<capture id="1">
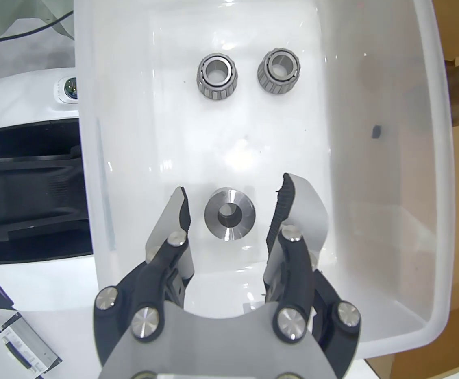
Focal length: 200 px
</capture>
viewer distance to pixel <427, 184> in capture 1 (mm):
104
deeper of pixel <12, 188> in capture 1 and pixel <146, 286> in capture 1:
pixel <12, 188> in capture 1
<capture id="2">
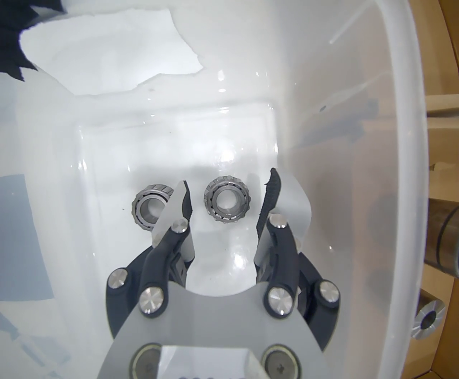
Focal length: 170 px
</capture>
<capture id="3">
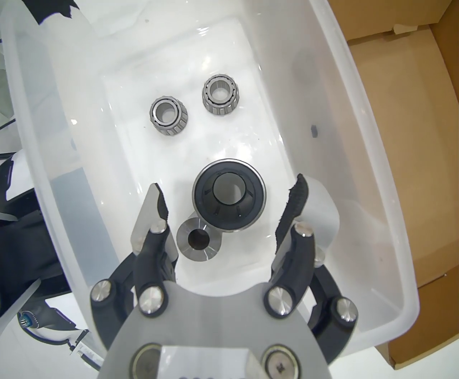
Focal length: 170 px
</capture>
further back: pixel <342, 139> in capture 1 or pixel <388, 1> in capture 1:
pixel <342, 139> in capture 1
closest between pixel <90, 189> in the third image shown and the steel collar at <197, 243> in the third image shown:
steel collar at <197, 243> in the third image shown
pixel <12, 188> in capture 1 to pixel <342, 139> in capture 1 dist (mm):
661
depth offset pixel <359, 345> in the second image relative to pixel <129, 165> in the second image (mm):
-67
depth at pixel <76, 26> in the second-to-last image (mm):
132
